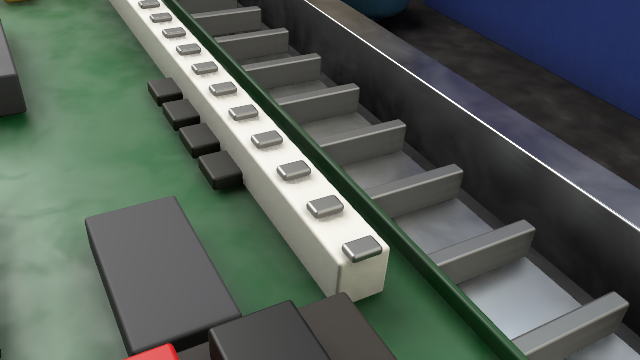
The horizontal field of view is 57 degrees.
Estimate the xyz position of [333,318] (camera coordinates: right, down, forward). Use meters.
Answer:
(0.006, 0.058, 0.248)

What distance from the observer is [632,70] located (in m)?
0.733

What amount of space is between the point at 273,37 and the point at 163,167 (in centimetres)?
27.8

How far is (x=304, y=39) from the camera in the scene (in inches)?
27.50

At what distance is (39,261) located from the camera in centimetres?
32.1

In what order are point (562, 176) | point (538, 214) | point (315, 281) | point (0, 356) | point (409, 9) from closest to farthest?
1. point (0, 356)
2. point (315, 281)
3. point (562, 176)
4. point (538, 214)
5. point (409, 9)

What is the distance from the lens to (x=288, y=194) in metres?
0.328

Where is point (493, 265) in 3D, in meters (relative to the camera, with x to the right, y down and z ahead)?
(0.112, 0.055, 0.383)

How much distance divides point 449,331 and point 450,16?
31.41 inches

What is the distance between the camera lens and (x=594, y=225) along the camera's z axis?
39.5 centimetres

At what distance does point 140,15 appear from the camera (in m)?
0.532

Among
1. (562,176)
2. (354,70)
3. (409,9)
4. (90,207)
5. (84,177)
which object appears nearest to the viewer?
(90,207)

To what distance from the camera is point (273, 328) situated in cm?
22.0

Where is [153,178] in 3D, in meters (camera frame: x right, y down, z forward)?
(-0.109, -0.001, 0.388)

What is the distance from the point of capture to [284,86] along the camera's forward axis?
0.584m

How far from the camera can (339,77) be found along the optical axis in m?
0.647

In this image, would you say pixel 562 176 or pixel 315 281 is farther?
pixel 562 176

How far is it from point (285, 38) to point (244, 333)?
18.51 inches

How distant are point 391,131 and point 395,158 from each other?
0.024 m

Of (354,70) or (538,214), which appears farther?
(354,70)

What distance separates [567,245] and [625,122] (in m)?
0.393

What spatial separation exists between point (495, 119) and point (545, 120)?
292mm

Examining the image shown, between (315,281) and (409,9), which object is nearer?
(315,281)
